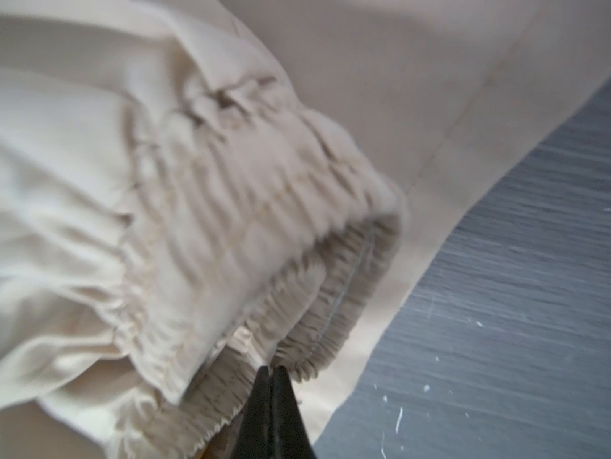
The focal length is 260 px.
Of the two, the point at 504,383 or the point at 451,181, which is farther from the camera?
the point at 504,383

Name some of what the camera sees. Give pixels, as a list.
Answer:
- gathered elastic waistband (278, 222)

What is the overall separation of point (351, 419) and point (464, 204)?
12.0 cm

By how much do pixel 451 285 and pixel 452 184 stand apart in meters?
0.042

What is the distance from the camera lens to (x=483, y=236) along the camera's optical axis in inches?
4.51

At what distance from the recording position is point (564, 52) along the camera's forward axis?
0.306 ft

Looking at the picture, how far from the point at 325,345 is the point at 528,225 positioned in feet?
0.307

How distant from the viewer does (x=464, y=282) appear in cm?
12.1

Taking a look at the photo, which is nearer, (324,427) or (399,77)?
(399,77)

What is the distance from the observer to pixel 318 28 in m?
0.085

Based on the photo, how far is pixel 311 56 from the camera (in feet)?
0.286

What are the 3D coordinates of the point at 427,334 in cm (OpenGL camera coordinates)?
(5.7, -4.7, -12.9)

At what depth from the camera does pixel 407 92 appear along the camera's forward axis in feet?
0.312

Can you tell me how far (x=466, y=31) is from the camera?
0.296 ft

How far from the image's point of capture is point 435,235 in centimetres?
11.5

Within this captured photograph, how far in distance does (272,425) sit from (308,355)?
4.9cm

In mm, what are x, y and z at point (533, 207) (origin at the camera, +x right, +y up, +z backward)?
(88, 8, -111)

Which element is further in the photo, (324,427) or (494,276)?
(324,427)
